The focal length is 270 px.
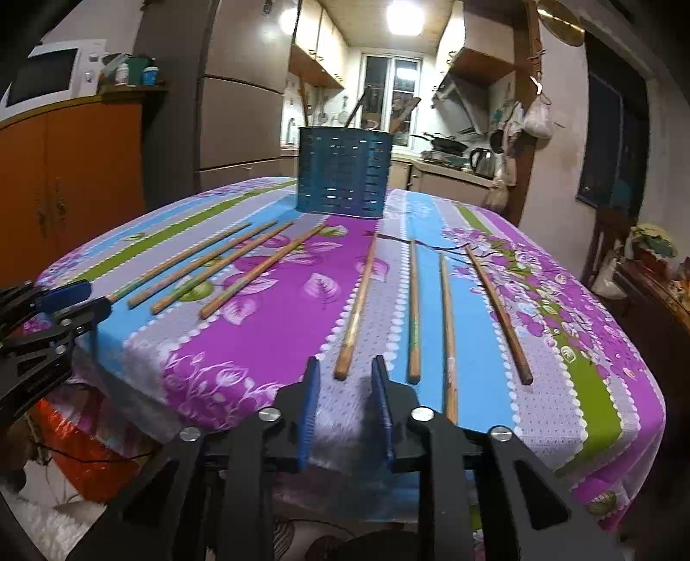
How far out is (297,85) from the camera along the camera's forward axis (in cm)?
222.5

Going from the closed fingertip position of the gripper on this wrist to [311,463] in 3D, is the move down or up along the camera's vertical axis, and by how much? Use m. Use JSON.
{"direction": "down", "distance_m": 0.050}

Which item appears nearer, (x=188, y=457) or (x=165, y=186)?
(x=188, y=457)

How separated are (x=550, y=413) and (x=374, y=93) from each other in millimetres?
3774

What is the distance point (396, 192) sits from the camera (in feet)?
2.270

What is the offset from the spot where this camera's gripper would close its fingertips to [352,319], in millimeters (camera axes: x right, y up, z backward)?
(5, 20, -45)

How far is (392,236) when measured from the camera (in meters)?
0.336

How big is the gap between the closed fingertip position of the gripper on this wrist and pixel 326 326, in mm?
44

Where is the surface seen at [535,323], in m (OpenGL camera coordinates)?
(0.165, -0.025, -0.185)

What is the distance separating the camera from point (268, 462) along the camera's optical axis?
0.205ft

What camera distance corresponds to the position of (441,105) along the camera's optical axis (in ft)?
7.817

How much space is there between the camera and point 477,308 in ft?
0.663

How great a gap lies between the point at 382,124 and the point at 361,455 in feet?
12.159

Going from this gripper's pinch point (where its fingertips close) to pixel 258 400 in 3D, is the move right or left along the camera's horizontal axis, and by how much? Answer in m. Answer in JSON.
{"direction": "left", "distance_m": 0.041}

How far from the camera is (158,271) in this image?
0.688 ft

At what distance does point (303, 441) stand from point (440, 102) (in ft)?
11.235

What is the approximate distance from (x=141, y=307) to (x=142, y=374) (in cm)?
6.3

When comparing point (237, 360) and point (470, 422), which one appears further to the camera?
point (237, 360)

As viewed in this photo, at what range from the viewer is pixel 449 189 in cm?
144.4

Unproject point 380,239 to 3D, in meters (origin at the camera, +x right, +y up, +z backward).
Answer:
(0.046, 0.068, -0.322)

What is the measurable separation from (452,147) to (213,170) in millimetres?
1846

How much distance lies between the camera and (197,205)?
444mm

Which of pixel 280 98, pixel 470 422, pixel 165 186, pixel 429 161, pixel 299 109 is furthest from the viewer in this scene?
pixel 299 109

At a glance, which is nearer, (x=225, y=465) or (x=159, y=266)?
(x=225, y=465)

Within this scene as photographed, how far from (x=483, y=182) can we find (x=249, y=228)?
1.549 metres

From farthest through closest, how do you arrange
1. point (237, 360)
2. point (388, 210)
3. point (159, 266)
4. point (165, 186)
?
point (165, 186) → point (388, 210) → point (159, 266) → point (237, 360)

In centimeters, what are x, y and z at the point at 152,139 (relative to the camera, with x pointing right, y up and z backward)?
(-76.2, 61.6, -71.5)
